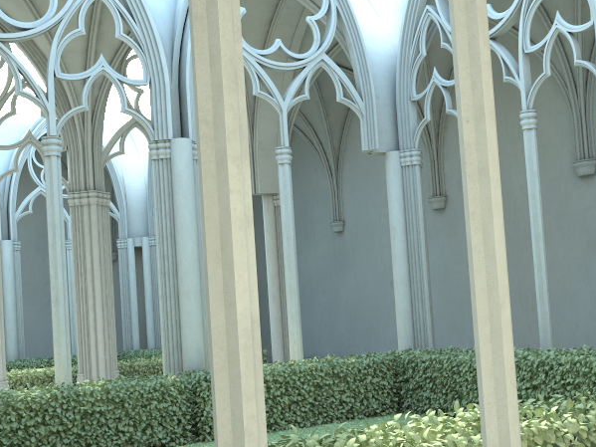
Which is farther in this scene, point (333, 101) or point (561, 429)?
point (333, 101)

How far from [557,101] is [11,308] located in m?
14.8

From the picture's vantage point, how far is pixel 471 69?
159 inches

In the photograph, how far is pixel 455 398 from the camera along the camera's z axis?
11.5 m

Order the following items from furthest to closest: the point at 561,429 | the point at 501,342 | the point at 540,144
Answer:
the point at 540,144, the point at 561,429, the point at 501,342

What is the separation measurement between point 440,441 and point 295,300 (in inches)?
341

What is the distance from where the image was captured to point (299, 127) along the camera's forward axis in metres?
24.7

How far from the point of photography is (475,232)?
13.1 feet

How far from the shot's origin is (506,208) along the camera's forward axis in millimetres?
18185

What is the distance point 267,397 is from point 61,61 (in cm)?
772

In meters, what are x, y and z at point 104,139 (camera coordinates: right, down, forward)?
(-5.65, -2.44, 26.63)

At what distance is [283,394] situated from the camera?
11632mm

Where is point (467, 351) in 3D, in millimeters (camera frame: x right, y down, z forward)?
(2227, 1691, 11444)

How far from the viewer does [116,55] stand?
53.7ft

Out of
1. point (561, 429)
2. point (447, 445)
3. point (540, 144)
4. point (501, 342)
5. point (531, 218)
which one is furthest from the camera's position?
point (540, 144)

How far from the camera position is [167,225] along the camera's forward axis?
12.2 metres

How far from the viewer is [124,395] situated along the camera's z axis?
1053cm

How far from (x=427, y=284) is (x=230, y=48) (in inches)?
421

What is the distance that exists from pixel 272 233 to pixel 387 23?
16.7 ft

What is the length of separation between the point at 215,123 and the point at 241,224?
397 millimetres

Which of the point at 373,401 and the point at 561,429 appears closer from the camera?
the point at 561,429

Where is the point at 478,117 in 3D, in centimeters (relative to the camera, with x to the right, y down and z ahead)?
(82, -48, 402)
